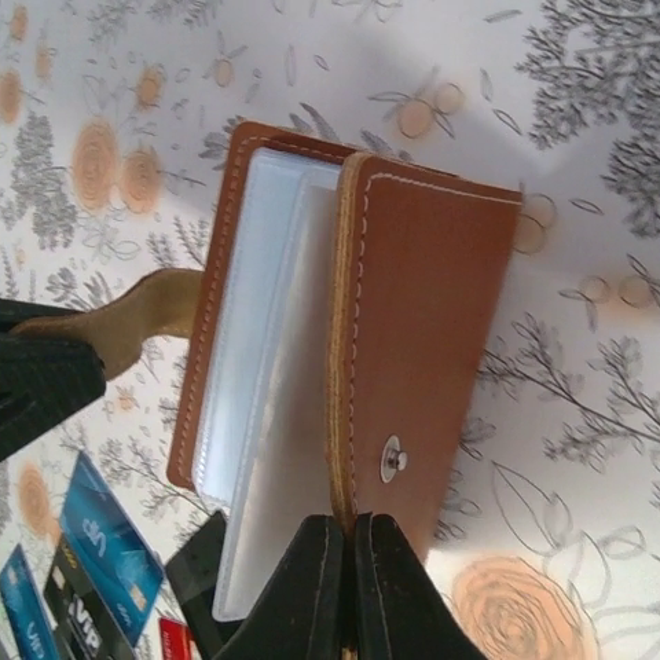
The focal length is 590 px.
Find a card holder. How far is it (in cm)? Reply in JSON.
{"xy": [360, 248], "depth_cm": 10.1}
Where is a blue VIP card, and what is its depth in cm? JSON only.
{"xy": [121, 564], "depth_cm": 27.9}
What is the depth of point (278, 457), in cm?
11.6
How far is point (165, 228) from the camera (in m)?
0.244
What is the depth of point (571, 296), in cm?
14.2
